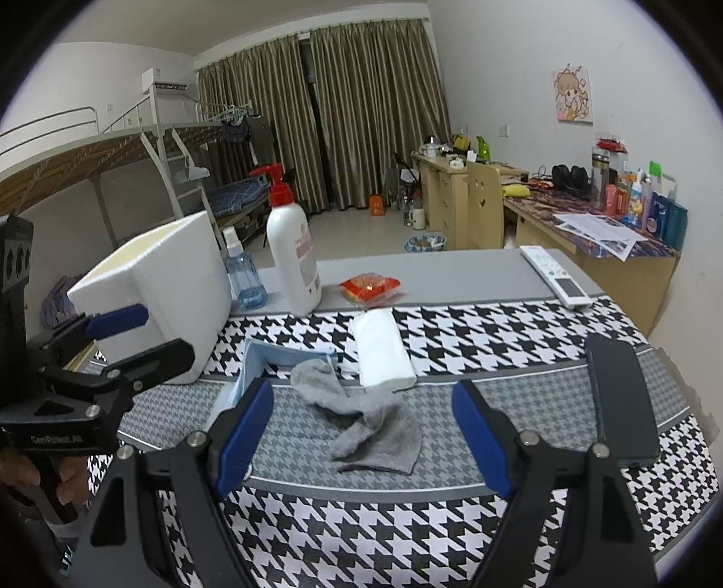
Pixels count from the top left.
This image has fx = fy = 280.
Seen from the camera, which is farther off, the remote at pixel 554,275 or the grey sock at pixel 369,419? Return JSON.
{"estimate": "remote"}
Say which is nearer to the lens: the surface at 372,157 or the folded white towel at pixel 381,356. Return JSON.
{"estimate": "folded white towel at pixel 381,356"}
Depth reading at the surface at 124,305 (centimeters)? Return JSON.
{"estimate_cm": 21.0}
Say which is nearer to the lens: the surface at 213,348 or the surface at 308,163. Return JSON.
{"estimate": "surface at 213,348"}
